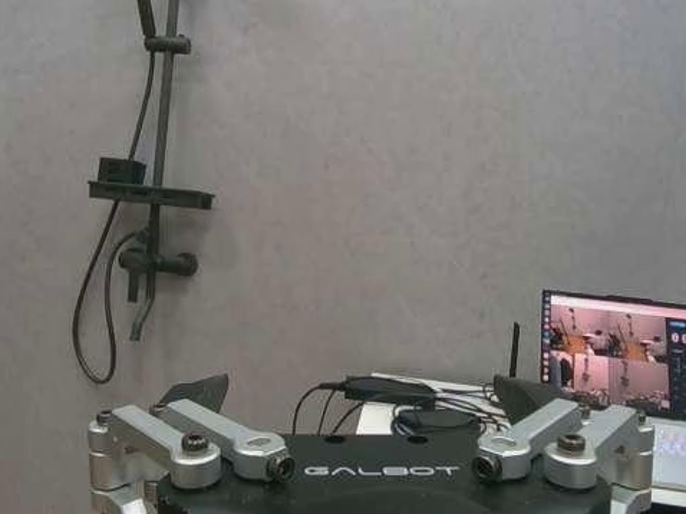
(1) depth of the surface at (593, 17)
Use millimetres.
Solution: Somewhere near 1287 mm.
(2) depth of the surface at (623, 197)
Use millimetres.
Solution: Somewhere near 1299 mm.
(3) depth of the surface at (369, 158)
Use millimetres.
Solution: Somewhere near 1364 mm.
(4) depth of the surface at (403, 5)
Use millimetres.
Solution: Somewhere near 1335 mm.
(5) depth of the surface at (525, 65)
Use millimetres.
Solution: Somewhere near 1309 mm.
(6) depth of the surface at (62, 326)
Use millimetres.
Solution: Somewhere near 1483 mm.
